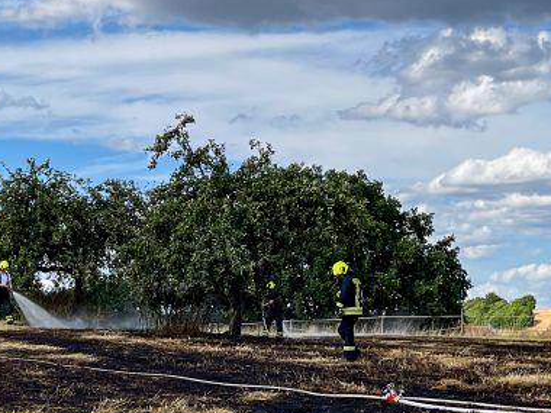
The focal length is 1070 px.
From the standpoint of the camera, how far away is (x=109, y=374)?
50.2ft

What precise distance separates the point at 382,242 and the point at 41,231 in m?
14.9

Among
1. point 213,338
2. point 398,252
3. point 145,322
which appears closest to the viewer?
point 213,338

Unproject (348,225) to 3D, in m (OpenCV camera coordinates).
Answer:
(1.98, 0.56, 29.93)

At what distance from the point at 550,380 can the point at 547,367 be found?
2647 mm

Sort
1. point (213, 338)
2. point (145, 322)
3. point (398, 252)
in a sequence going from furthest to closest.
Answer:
point (398, 252)
point (145, 322)
point (213, 338)

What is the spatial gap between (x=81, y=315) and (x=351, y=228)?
14249 millimetres

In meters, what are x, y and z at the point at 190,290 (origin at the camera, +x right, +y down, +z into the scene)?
(-2.36, 2.34, 29.51)

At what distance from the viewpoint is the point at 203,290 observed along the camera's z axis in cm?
2954

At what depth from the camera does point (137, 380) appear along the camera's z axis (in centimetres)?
1457

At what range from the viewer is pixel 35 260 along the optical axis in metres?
39.5

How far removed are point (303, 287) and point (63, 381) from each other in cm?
2724

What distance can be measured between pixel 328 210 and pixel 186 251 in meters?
4.05

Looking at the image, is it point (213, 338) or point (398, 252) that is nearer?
point (213, 338)

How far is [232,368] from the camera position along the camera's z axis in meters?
16.9

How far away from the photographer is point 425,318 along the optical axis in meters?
41.7

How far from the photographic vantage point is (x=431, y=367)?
60.4 ft

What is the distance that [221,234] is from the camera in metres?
28.7

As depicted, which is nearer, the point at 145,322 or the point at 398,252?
the point at 145,322

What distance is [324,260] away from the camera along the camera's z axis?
37.3 m

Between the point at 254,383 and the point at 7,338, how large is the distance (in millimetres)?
9412

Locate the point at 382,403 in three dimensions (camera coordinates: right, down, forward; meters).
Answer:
(1.26, 2.34, 12.67)
